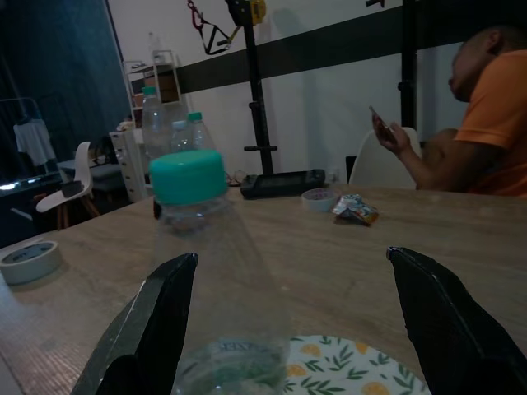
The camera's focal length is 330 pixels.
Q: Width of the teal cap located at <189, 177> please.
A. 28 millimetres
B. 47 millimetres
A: A
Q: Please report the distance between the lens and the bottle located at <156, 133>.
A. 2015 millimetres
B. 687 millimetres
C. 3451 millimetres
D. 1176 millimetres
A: B
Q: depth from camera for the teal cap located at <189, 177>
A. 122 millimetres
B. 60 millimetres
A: A
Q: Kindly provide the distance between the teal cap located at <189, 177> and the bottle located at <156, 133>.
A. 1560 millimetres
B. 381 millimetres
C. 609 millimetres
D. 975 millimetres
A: C
